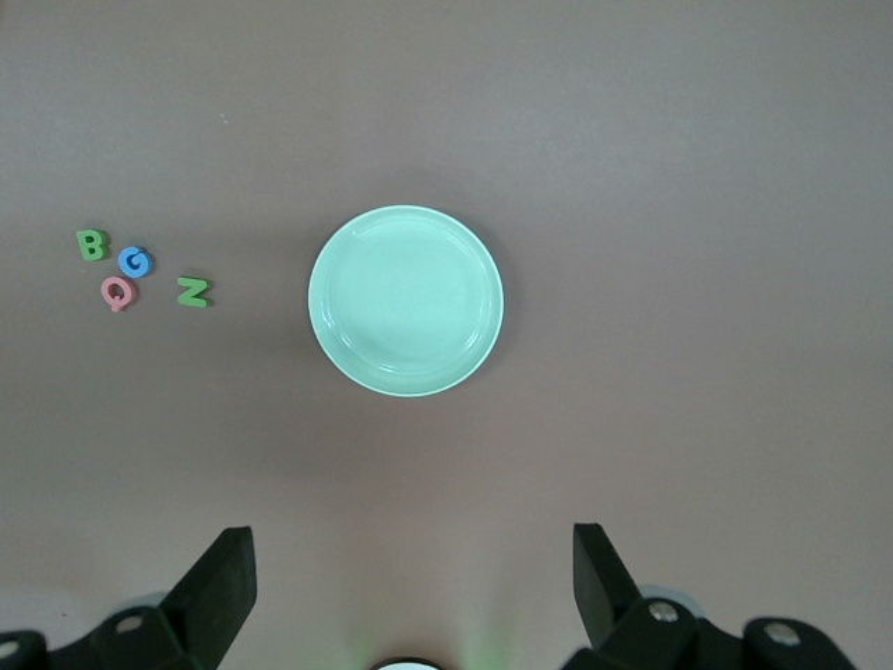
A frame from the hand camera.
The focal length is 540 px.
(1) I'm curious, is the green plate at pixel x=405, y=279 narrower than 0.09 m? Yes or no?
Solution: No.
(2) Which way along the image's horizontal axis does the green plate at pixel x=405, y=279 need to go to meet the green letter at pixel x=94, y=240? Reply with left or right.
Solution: Left.
